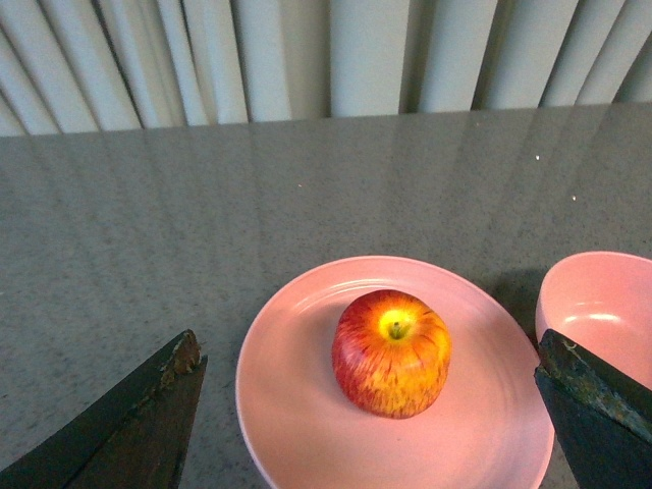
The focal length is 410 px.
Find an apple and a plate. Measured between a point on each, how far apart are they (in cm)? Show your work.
Apple: at (392, 352), depth ≈ 22.0 cm
Plate: at (295, 428), depth ≈ 24.9 cm
Offset in the image plane ≈ 7.7 cm
Depth offset = 24.9 - 22.0 = 2.9 cm
Distance = sqrt(offset in the image plane^2 + depth offset^2) = sqrt(7.7^2 + 2.9^2) = 8.2 cm
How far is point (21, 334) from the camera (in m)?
0.304
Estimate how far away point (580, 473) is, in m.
0.085
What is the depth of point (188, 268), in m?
0.357
